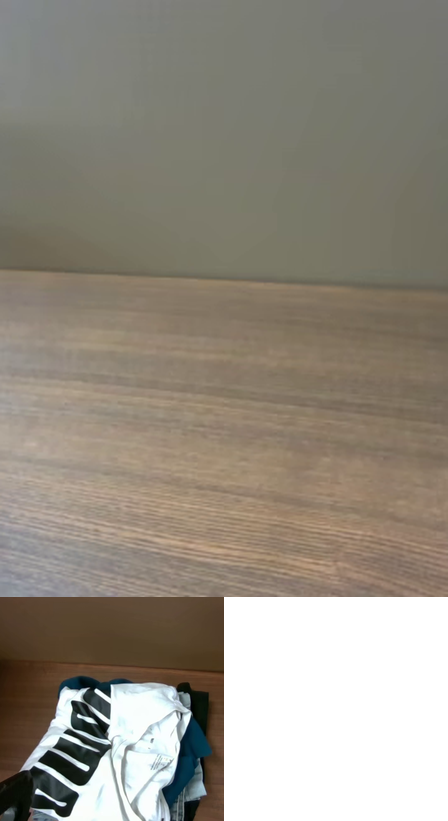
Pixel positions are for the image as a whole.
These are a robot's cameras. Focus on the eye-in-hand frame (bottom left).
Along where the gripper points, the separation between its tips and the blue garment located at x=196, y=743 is 20.5 cm.
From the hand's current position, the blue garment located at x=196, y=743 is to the right.
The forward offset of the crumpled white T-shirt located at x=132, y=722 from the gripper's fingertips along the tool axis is 19.6 cm.
